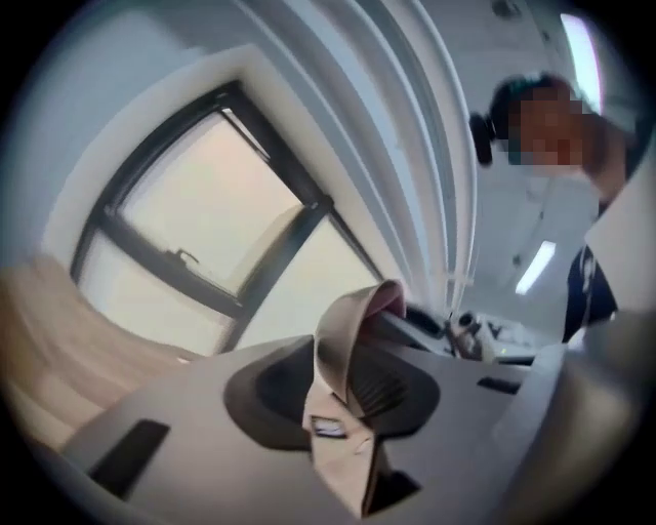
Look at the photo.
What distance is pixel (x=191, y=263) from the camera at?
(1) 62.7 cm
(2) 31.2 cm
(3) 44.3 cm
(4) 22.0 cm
1
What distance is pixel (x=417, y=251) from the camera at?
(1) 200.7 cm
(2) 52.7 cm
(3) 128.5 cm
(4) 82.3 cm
3
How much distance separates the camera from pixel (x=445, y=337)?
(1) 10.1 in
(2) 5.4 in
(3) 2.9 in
2
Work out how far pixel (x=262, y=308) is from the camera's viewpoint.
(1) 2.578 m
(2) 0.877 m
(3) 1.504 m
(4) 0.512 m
2
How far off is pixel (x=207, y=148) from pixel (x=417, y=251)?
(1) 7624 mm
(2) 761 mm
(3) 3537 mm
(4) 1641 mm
4
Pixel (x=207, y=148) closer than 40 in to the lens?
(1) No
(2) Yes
2
